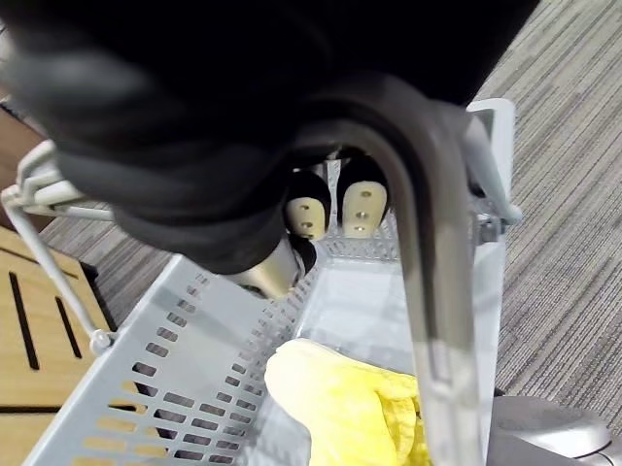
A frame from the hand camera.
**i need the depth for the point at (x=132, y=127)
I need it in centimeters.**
4.8 centimeters.

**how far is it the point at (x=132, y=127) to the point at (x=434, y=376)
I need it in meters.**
0.087 meters.

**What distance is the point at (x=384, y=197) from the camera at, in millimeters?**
85 millimeters.

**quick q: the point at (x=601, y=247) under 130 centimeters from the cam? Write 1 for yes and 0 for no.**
1

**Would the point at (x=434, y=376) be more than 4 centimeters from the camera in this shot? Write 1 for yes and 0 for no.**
1

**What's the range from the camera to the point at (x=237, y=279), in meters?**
0.088 meters.

